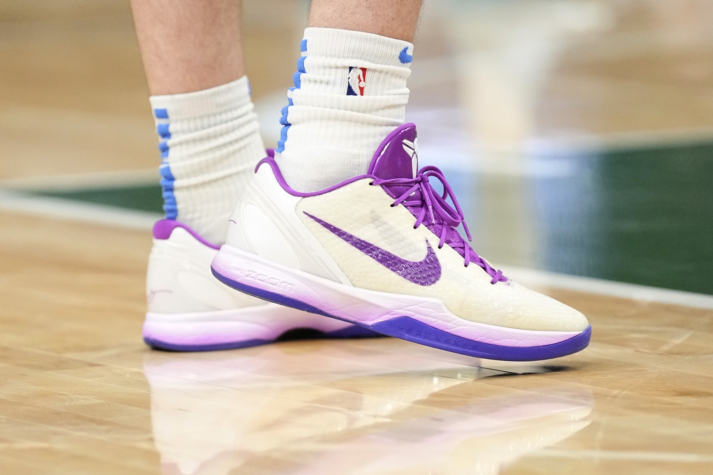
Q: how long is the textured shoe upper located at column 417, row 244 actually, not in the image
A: About 28.3 cm.
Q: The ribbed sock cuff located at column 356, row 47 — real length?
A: around 8.6 cm
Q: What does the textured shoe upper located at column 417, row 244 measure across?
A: roughly 9.7 cm
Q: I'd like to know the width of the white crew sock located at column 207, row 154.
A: Something like 9.1 cm.
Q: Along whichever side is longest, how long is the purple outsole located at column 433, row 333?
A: Maybe 29.7 cm.
